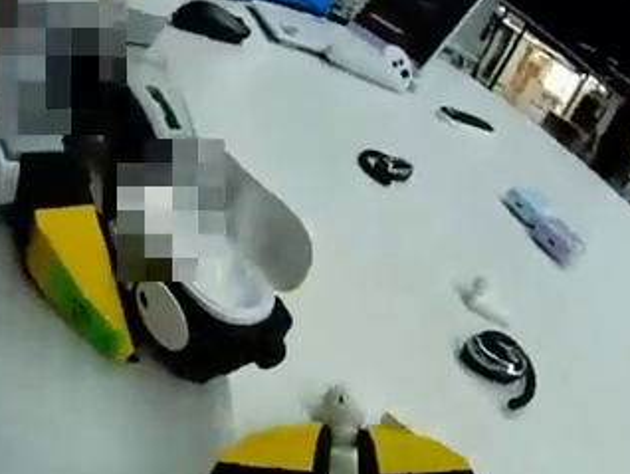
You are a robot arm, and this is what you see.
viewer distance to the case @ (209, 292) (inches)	4.0
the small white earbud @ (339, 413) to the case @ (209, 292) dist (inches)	2.4
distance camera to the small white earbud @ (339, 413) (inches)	5.0
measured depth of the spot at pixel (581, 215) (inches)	19.6
